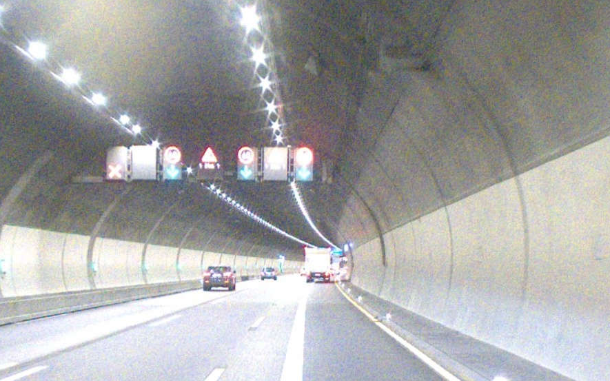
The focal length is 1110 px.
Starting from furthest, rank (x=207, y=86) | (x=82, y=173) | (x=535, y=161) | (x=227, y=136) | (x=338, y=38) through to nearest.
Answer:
(x=227, y=136)
(x=82, y=173)
(x=207, y=86)
(x=338, y=38)
(x=535, y=161)

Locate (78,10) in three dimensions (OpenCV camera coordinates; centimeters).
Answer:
(-606, -458, 3032)

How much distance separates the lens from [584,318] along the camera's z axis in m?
15.0

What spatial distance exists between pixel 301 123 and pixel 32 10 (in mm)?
18475

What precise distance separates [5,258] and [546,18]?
123 ft

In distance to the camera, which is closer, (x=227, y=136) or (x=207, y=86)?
(x=207, y=86)

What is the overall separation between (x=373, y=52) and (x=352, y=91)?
6663 millimetres

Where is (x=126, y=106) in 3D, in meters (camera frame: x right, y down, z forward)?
(-7.48, -3.35, 47.17)

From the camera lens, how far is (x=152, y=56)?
37281 mm

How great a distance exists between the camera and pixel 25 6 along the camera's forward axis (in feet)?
94.1

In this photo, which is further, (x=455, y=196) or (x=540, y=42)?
(x=455, y=196)

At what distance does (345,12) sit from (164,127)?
3139cm

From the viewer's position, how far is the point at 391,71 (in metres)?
21.6

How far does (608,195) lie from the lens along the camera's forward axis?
1420 cm

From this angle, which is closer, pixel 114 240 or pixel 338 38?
pixel 338 38

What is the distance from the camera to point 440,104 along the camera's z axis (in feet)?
75.7

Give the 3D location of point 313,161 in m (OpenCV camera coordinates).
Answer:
(0.42, -1.26, 51.69)

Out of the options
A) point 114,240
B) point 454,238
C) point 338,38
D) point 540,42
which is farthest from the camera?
point 114,240

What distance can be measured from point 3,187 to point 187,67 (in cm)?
977

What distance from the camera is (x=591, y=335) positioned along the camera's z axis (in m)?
14.4

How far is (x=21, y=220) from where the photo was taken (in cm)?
4904

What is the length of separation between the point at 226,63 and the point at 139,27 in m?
5.09

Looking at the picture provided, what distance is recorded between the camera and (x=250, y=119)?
51233mm
